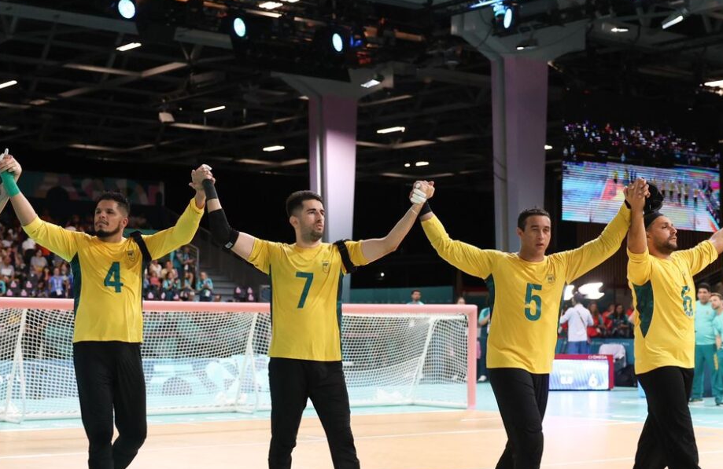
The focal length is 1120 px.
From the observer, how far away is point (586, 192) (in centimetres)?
2265

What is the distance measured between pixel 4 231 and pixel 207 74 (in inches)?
275

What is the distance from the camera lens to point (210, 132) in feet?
125

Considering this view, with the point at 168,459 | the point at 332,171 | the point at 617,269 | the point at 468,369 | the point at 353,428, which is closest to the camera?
the point at 168,459

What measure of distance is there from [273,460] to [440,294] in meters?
31.5

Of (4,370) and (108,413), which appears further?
(4,370)

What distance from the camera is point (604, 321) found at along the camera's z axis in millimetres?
28970

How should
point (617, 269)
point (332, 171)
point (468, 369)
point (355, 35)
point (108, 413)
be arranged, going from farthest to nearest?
point (617, 269) > point (332, 171) > point (355, 35) > point (468, 369) > point (108, 413)

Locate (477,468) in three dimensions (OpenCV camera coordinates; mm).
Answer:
(1036, 2099, 10077)

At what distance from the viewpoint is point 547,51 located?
22560 millimetres

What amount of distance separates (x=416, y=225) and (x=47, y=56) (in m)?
24.3

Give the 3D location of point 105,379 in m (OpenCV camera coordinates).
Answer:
(-1.45, 0.82, 6.37)

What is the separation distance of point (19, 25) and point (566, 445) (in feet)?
58.6

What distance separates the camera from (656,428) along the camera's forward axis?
6908 mm

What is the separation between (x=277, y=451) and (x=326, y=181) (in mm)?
19380

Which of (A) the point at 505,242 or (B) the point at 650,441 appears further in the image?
(A) the point at 505,242

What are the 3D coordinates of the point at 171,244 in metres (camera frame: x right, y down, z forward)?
(-1.13, 0.06, 6.65)

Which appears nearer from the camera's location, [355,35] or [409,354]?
[409,354]

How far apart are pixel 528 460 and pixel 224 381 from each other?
396 inches

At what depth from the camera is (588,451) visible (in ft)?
37.6

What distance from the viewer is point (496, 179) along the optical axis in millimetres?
22830

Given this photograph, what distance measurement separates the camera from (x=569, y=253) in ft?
22.1

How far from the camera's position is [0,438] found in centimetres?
1205
